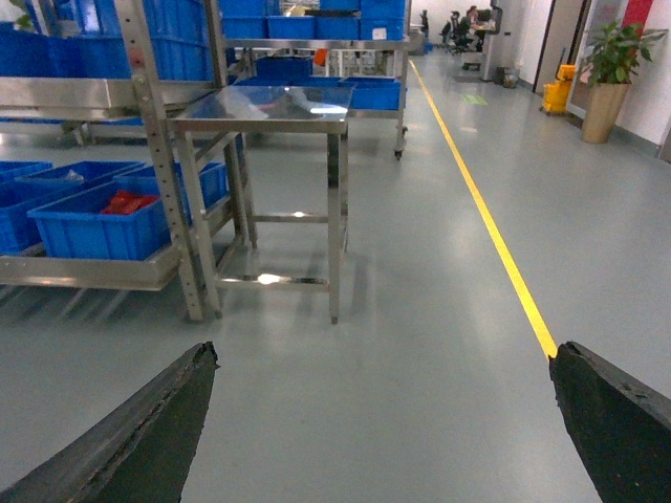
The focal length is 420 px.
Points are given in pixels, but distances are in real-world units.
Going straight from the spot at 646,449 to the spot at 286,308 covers 1.7 m.
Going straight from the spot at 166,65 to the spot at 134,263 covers 0.7 m.
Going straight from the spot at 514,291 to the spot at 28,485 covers 1.9 m.
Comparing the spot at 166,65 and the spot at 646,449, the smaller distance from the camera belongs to the spot at 646,449.
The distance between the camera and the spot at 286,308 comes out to 1.7 m.
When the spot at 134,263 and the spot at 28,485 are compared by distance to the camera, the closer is the spot at 28,485.
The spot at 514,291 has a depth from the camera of 1.8 m.
